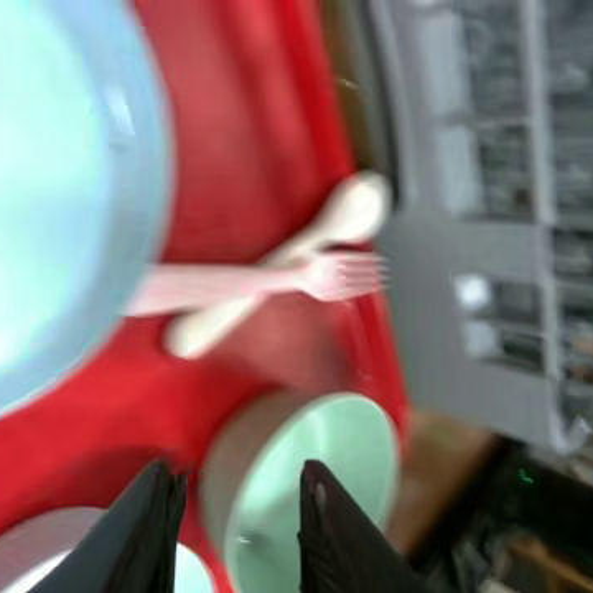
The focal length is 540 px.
For a straight-on approach to the bowl @ (264, 511), shift the end effector 0.01 m right and 0.17 m down.
Looking down the gripper's axis, the fingertips are behind the bowl @ (264, 511) by 0.15 m.
